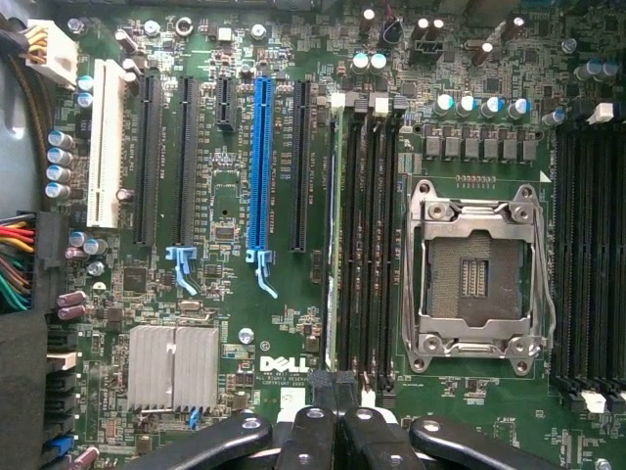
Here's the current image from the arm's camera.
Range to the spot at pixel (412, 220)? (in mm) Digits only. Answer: 209
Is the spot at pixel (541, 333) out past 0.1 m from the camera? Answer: yes
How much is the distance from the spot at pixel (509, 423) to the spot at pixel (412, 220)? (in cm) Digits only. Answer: 12.4
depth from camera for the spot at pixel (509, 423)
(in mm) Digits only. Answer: 210
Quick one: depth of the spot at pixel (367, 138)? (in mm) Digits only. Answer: 209
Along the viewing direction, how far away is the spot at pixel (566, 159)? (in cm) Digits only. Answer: 20.9
